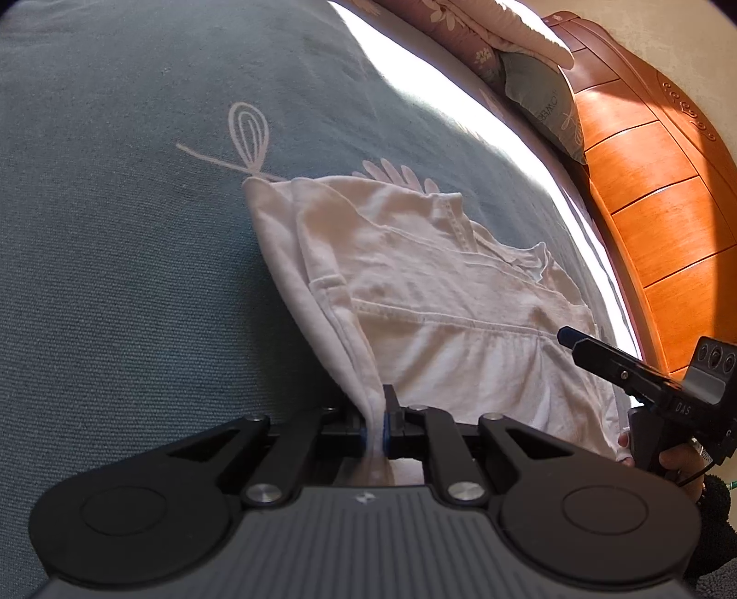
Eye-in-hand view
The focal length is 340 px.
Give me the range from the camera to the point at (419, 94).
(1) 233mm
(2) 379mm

2

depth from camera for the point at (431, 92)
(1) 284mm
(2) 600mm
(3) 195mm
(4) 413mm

4

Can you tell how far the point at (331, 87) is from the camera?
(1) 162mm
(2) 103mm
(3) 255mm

3

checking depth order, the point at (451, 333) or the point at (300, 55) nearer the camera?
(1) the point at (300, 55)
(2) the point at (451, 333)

2

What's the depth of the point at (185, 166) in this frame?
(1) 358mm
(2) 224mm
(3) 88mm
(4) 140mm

4

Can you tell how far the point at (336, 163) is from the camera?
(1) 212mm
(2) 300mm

1

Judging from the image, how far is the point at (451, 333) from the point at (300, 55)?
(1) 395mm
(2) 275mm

2

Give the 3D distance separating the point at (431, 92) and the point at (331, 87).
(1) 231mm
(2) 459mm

1

